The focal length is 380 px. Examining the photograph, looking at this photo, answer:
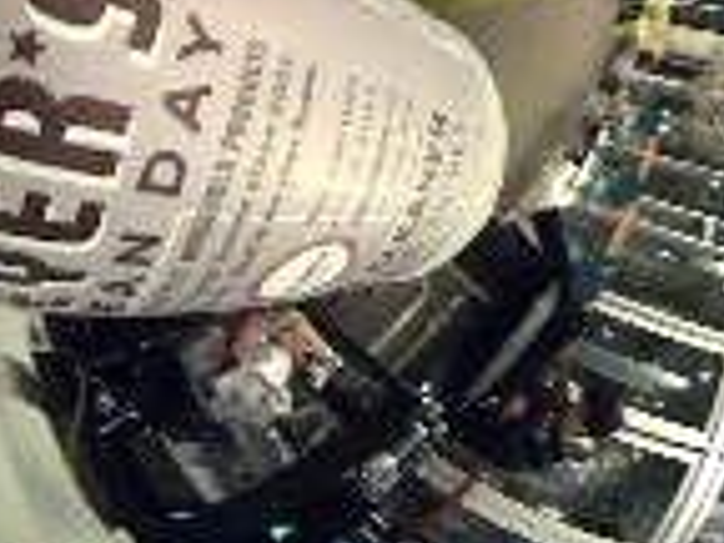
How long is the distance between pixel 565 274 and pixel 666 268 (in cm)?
326.9

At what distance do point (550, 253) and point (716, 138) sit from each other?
409.0 centimetres

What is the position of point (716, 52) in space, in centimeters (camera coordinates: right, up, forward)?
(454.5, 200.2, 310.6)

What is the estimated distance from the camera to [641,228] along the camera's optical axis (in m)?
3.68

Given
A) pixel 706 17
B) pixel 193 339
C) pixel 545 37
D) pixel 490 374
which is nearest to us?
pixel 193 339

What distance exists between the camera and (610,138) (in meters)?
3.97

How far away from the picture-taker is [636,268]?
12.443 feet

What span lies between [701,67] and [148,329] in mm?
5978

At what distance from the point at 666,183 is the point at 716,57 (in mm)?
1853

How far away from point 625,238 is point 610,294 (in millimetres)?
614

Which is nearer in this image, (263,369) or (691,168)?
(263,369)

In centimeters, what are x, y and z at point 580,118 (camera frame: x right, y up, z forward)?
(262.8, 155.2, 390.9)

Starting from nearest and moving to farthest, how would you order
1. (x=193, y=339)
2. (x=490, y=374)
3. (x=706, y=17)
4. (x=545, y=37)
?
1. (x=193, y=339)
2. (x=490, y=374)
3. (x=545, y=37)
4. (x=706, y=17)

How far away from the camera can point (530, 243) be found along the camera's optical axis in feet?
4.80

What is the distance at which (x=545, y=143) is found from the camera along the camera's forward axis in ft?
11.20

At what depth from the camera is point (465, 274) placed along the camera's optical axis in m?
1.62

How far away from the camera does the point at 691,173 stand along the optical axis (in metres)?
3.49

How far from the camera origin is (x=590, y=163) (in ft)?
13.03

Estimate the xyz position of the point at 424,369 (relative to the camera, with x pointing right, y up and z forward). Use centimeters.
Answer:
(49.4, -83.8, 343.2)

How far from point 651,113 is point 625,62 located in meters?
0.95

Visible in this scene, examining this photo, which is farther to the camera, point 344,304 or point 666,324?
point 666,324

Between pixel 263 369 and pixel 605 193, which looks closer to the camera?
pixel 263 369

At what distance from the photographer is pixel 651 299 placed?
376.3cm
